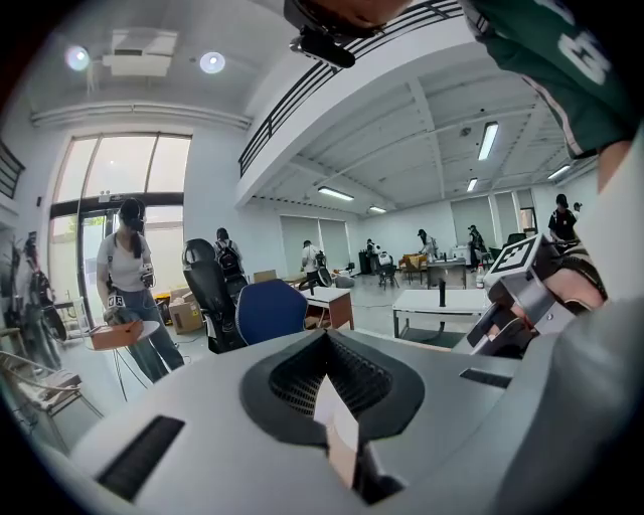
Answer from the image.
How far is point column 284, row 137 beyond point column 222, row 290 as seen from the camera?
(a) 48 cm
(b) 259 cm
(c) 85 cm
(d) 148 cm
c
What's the depth to point column 437, row 283?
(a) 145 cm
(b) 274 cm
b
How far into the scene is point column 389, row 134, counting from the camera?
(a) 307 cm
(b) 103 cm
(c) 178 cm
c
What distance separates point column 339, row 190 from point column 310, row 195?
(a) 50 cm
(b) 92 cm
b
What depth does the camera see point column 288, row 275 at?
(a) 129 cm
(b) 229 cm
(c) 406 cm
c
Checking: how far is point column 339, row 190 from my camera right now?
(a) 179 cm
(b) 1221 cm
(c) 643 cm
(d) 339 cm
d
please estimate depth for point column 310, row 195
(a) 393 cm
(b) 1410 cm
(c) 745 cm
(d) 208 cm
a
